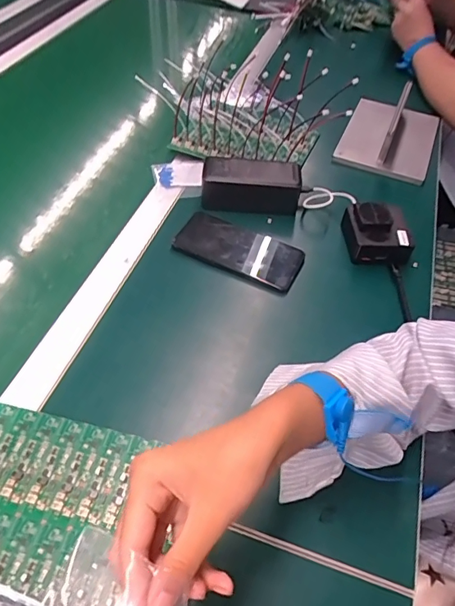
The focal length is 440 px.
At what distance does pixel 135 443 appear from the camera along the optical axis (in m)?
0.391

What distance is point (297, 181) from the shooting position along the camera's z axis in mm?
552

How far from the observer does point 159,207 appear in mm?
570

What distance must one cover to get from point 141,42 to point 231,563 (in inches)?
64.46

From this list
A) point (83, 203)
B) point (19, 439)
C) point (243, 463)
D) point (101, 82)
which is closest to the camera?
point (243, 463)

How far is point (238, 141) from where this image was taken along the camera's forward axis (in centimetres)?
62.7

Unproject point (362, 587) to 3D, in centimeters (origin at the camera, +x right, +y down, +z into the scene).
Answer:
(10.3, 21.8, 34.0)

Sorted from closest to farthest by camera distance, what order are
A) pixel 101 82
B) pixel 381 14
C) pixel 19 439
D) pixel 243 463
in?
1. pixel 243 463
2. pixel 19 439
3. pixel 381 14
4. pixel 101 82

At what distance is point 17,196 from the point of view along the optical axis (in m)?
1.921

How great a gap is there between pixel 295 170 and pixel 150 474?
1.437 feet

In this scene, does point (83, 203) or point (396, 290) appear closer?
point (396, 290)

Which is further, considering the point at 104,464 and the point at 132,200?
the point at 132,200

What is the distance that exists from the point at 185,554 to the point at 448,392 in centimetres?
23.7

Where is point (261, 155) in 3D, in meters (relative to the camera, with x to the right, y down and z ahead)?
(0.049, -0.214, 0.641)

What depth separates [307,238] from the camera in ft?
1.905

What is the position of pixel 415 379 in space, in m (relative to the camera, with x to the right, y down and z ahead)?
(0.151, 0.061, 0.355)

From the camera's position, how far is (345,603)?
0.334 meters

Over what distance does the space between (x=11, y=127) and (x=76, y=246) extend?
165.8 centimetres

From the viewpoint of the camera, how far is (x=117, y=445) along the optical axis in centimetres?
39.0

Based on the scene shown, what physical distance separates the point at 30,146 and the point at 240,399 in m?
1.888

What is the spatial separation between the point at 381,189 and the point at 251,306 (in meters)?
0.312

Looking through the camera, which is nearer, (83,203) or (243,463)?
(243,463)

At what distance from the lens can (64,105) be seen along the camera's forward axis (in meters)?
1.837
